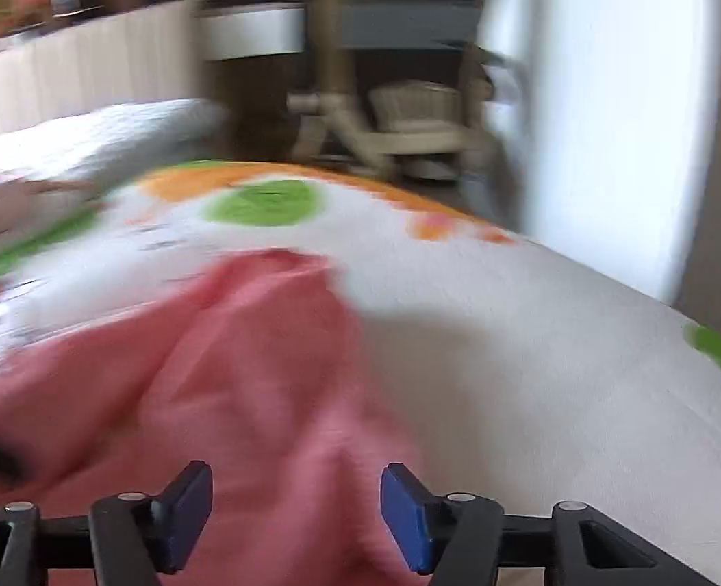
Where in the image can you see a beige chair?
(398, 103)

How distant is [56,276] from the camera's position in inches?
17.42

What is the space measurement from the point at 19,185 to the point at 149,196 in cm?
23.0

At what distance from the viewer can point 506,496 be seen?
23.2 centimetres

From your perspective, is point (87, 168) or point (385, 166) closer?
point (87, 168)

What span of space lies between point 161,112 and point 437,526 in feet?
4.21

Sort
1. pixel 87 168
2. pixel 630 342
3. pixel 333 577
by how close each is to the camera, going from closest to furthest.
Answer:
pixel 333 577, pixel 630 342, pixel 87 168

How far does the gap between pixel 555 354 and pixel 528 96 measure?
1.17 metres

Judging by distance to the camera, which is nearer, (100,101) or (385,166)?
(385,166)

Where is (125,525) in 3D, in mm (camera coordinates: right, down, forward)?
(-41, 41, 78)

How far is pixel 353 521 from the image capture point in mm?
196

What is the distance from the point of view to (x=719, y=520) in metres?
0.20

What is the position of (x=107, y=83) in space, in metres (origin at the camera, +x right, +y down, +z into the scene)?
(-0.821, -0.739, 1.489)

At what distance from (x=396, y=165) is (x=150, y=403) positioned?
1060mm

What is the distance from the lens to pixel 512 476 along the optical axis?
0.24 meters

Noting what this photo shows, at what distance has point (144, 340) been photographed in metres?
0.27

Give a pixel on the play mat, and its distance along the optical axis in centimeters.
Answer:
(528, 356), 32.3 centimeters

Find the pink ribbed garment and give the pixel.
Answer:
[220,370]

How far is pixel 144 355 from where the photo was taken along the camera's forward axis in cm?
26.2

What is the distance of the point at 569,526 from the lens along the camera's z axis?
0.268ft
